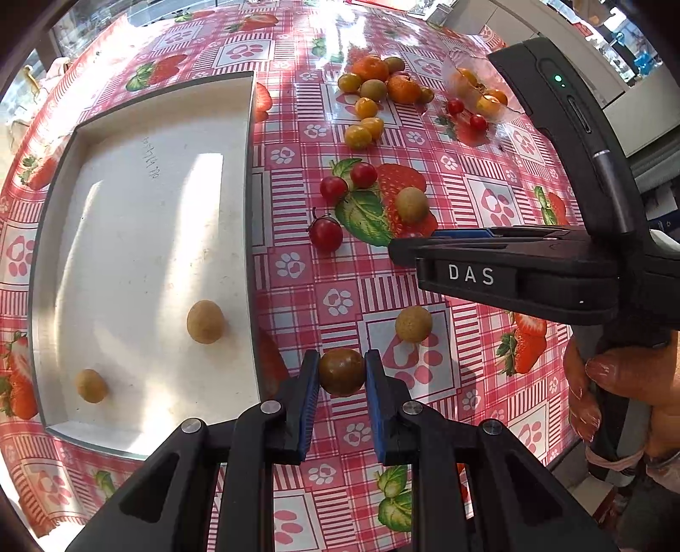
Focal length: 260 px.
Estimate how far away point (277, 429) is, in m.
0.073
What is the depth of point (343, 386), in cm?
11.1
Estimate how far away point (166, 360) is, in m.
0.144
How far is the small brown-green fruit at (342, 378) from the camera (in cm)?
12.0
